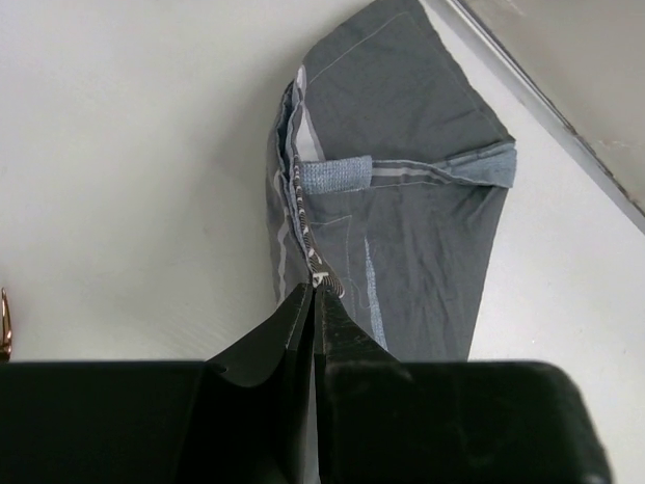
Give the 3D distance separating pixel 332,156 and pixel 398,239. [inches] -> 3.6 in
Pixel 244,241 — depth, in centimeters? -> 30.7 cm
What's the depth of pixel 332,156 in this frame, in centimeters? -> 34.0 cm
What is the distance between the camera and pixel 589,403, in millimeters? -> 449 mm
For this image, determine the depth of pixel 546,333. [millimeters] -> 426 mm
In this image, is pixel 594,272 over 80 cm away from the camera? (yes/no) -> No
